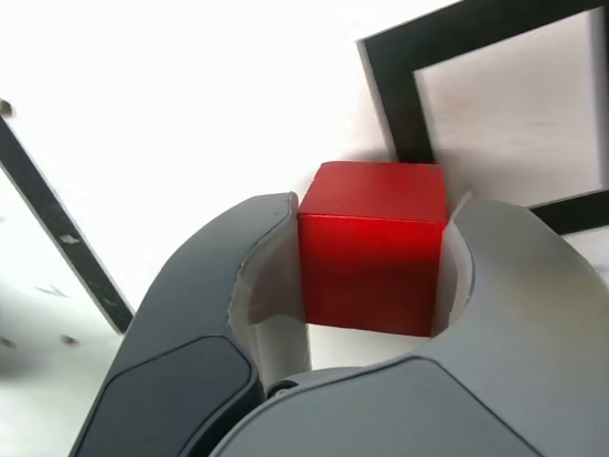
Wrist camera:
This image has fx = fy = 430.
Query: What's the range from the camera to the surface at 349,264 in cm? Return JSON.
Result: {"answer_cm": 11.6}
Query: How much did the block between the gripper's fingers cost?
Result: I can't tell the block's price from a photo.
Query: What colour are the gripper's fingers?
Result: Grey
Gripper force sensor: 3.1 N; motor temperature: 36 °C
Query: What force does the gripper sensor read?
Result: 3.1 N
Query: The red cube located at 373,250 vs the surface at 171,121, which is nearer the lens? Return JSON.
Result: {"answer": "red cube located at 373,250"}
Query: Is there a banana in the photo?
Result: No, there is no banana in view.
